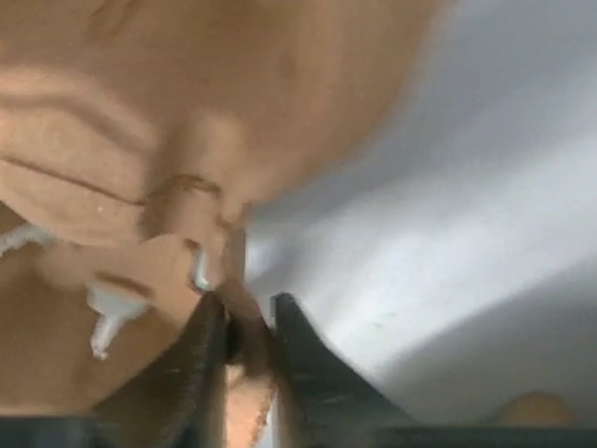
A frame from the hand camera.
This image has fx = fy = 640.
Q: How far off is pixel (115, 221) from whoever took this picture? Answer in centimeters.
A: 12.3
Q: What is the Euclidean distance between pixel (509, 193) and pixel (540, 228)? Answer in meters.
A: 0.013
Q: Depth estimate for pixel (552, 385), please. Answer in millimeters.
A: 198
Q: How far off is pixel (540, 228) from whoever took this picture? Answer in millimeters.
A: 164
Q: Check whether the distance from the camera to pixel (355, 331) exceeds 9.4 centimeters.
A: yep
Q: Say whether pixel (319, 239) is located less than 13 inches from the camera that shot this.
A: yep
